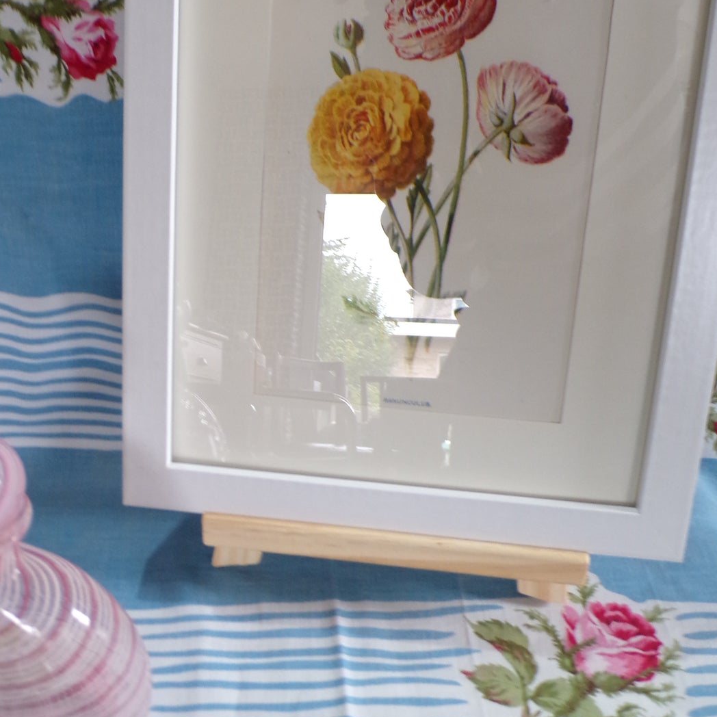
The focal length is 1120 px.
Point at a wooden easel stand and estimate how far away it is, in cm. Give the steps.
Pixel: (395, 551)
Edge pixels: (203, 529), (585, 572)
Apparent size = sqrt((585 - 203)^2 + (572 - 529)^2) = 384 px
Actual size ≈ 15.2 cm
Depth = focal length * actual size / apparent size = 1120 * 15.2 / 384 = 44.3 cm
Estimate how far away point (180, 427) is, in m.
0.453
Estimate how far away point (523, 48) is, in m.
0.407
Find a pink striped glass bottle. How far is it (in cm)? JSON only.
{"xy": [12, 629], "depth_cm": 36.3}
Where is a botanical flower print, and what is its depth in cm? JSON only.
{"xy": [402, 121], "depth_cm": 41.6}
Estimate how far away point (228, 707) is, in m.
0.414
